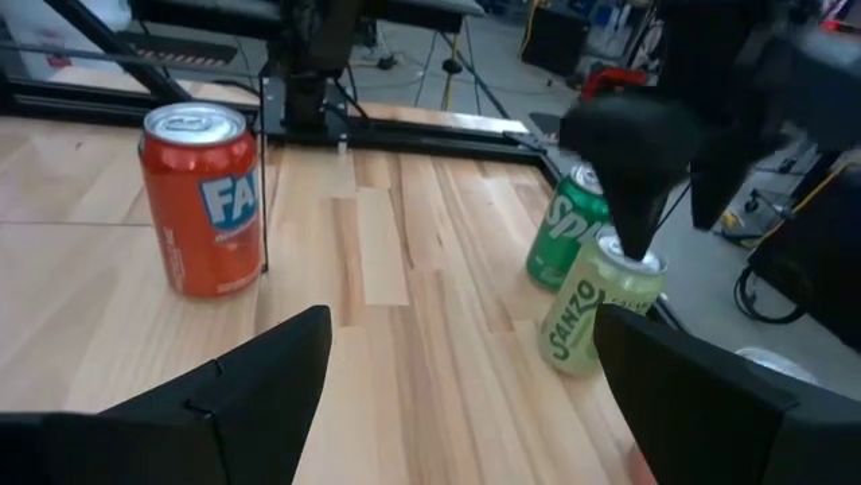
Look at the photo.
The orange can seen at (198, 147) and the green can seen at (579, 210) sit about 12in from each other.
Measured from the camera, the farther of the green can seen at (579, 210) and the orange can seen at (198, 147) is the green can.
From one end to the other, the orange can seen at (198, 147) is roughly 5in.
